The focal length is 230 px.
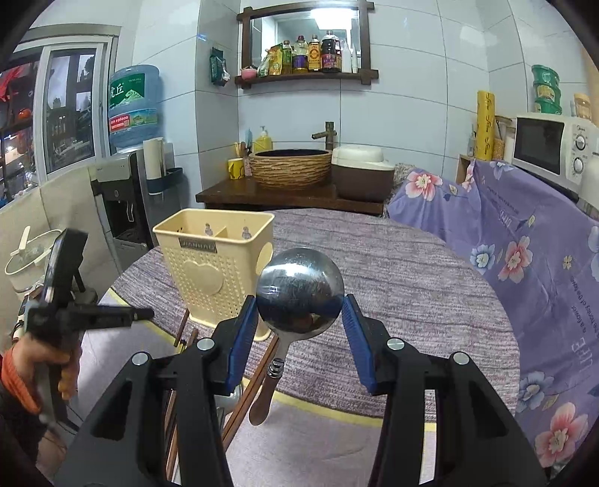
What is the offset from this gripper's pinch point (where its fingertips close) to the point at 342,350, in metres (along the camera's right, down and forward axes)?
(0.053, 0.102, 0.138)

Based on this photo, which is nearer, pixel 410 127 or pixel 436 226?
pixel 436 226

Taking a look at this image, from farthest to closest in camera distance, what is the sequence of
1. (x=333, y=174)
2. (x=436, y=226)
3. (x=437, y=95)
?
(x=437, y=95) > (x=333, y=174) > (x=436, y=226)

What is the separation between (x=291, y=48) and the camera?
2.899 feet

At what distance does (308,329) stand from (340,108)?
3.964ft

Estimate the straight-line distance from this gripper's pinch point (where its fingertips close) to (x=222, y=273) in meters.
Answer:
0.137

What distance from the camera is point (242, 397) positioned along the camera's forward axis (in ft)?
0.671

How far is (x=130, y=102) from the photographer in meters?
0.635

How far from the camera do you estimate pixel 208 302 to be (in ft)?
0.905

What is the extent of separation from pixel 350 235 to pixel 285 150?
2.501 ft

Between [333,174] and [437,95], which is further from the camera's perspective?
[437,95]

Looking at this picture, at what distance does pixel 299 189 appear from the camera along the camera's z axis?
90.0cm

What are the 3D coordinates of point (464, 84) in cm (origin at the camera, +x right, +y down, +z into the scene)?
(89.2, -85.4, 78.7)

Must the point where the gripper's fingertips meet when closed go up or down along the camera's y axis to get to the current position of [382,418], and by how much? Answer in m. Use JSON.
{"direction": "down", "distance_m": 0.148}

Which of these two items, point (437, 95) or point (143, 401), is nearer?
point (143, 401)

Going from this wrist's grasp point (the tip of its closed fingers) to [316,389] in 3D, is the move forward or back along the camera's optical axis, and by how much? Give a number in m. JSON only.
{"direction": "forward", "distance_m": 0.090}

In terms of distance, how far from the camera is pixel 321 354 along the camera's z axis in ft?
0.865

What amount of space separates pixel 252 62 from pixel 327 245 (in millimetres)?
1203

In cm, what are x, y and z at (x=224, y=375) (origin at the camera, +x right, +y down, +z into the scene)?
(-2.5, 4.5, 6.5)

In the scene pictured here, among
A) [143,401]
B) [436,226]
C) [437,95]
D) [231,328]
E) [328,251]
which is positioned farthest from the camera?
[437,95]

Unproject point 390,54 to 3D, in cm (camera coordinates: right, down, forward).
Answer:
(46.9, -97.5, 83.3)

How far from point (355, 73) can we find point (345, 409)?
1.230 m

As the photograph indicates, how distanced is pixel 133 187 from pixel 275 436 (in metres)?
0.966

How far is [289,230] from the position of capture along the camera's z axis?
1.891 ft

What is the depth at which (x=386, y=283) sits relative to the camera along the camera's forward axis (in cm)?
38.0

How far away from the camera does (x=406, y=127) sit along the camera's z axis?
3.310ft

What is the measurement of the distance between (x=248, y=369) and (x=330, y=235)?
37.4cm
